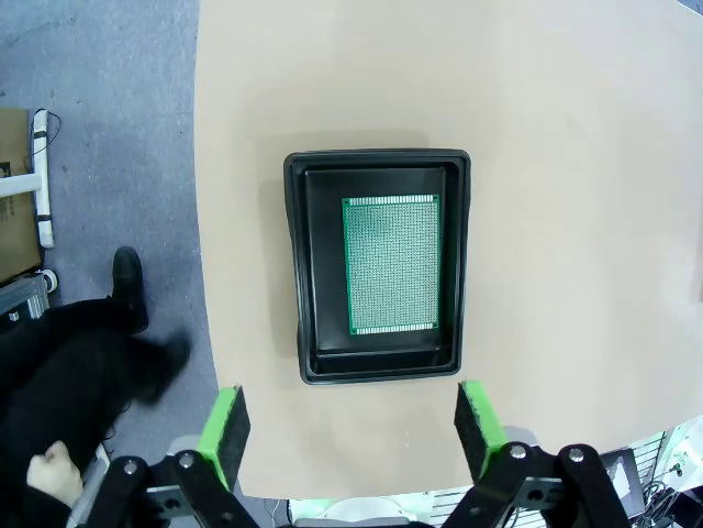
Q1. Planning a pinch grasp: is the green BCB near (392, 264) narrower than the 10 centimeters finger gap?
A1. yes

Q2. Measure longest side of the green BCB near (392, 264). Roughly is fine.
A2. approximately 12 centimeters

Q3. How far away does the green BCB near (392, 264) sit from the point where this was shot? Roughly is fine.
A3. approximately 33 centimeters

